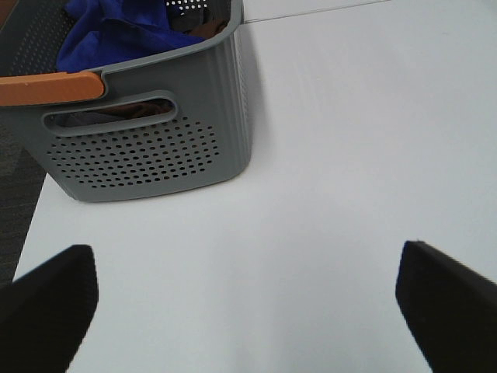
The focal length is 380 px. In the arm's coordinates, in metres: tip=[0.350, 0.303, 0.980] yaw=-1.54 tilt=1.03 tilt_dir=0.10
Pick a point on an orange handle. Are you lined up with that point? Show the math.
Orange handle: pixel (50, 87)
Going straight down, the gripper lands: below the picture
Error right in the picture: about -0.163 m
Error up in the picture: about 0.192 m
Picture right, in the arm's axes = (cos(yaw), sin(yaw)) = (cos(-1.54), sin(-1.54)) = (0.031, -1.000)
Picture up, in the arm's axes = (-sin(yaw), cos(yaw)) = (1.000, 0.031)
Move = error right * picture right + error up * picture up = -0.163 * (0.031, -1.000) + 0.192 * (1.000, 0.031) = (0.187, 0.169) m
New position = tip + move = (0.350, 0.303) + (0.187, 0.169) = (0.537, 0.472) m
Distance to move = sqrt(0.187^2 + 0.169^2) = 0.252 m
Lined up (within 0.02 m)? 0.252 >= 0.02, so no
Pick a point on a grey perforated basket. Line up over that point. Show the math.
Grey perforated basket: pixel (156, 155)
Going straight down, the gripper lands: below the picture
Error right in the picture: about -0.111 m
Error up in the picture: about 0.208 m
Picture right, in the arm's axes = (cos(yaw), sin(yaw)) = (cos(-1.54), sin(-1.54)) = (0.031, -1.000)
Picture up, in the arm's axes = (-sin(yaw), cos(yaw)) = (1.000, 0.031)
Move = error right * picture right + error up * picture up = -0.111 * (0.031, -1.000) + 0.208 * (1.000, 0.031) = (0.205, 0.117) m
New position = tip + move = (0.350, 0.303) + (0.205, 0.117) = (0.555, 0.420) m
Distance to move = sqrt(0.205^2 + 0.117^2) = 0.236 m
Lined up to begin with (within 0.02 m)? 0.236 >= 0.02, so no
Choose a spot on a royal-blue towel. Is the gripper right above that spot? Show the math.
Royal-blue towel: pixel (117, 35)
Going straight down, the gripper lands: below the picture
Error right in the picture: about -0.178 m
Error up in the picture: about 0.386 m
Picture right, in the arm's axes = (cos(yaw), sin(yaw)) = (cos(-1.54), sin(-1.54)) = (0.031, -1.000)
Picture up, in the arm's axes = (-sin(yaw), cos(yaw)) = (1.000, 0.031)
Move = error right * picture right + error up * picture up = -0.178 * (0.031, -1.000) + 0.386 * (1.000, 0.031) = (0.380, 0.190) m
New position = tip + move = (0.350, 0.303) + (0.380, 0.190) = (0.730, 0.493) m
Distance to move = sqrt(0.380^2 + 0.190^2) = 0.425 m
Lined up (within 0.02 m)? 0.425 >= 0.02, so no
